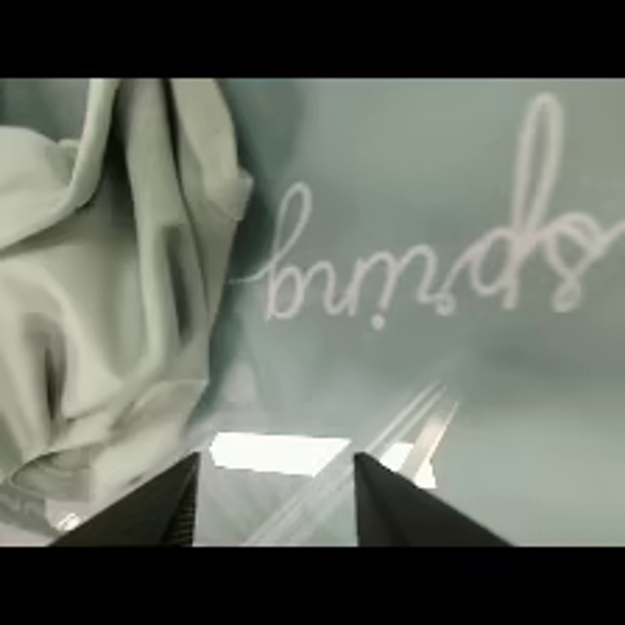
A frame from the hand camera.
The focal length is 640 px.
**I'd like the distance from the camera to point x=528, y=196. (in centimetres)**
Point x=528, y=196 sits about 14.5 centimetres away.

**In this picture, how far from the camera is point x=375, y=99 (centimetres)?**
15.7 centimetres.

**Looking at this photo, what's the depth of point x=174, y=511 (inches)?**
Roughly 6.2 inches from the viewpoint.

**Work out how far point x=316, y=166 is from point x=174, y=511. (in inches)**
~3.9 inches

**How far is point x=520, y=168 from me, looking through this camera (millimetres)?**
The camera is 143 millimetres from point x=520, y=168.

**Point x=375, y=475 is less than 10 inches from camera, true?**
yes

